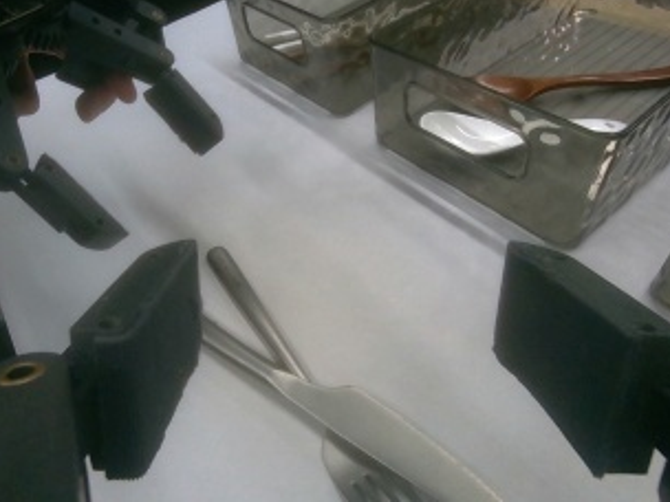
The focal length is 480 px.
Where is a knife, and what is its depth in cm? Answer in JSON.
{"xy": [349, 412], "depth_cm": 20.6}
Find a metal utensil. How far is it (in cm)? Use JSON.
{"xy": [366, 481], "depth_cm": 19.1}
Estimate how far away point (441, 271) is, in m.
0.259
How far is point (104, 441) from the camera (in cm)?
6.9
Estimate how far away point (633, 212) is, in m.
0.266
